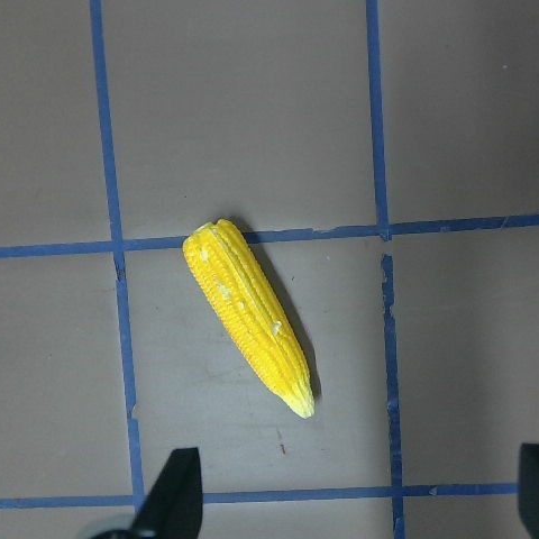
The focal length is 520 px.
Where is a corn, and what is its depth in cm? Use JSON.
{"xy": [224, 264], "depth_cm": 41.8}
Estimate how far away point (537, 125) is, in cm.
44.2
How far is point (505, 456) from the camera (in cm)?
46.5
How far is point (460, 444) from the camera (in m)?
0.47
